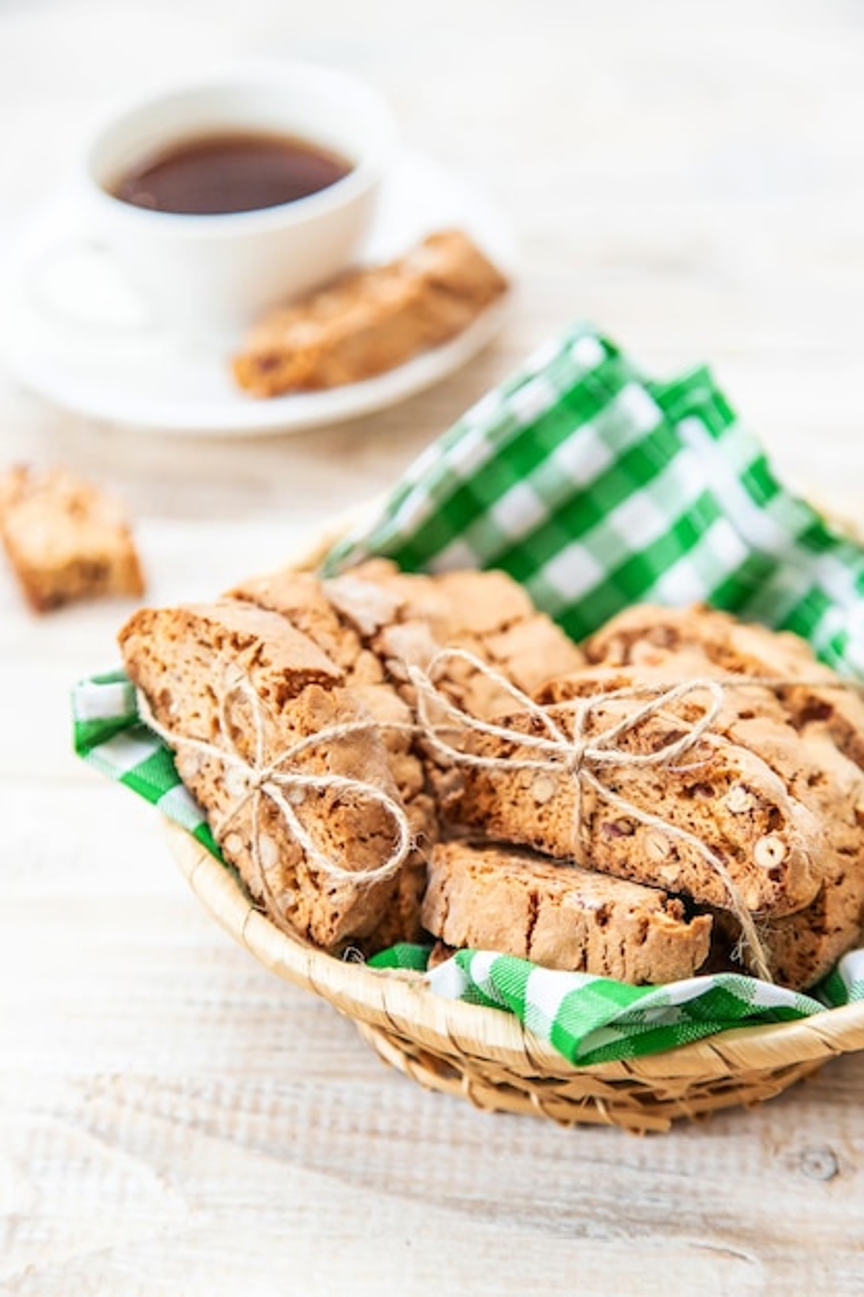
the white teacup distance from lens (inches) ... 29
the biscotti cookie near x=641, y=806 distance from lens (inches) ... 21
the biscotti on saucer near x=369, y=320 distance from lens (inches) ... 29
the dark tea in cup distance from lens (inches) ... 31
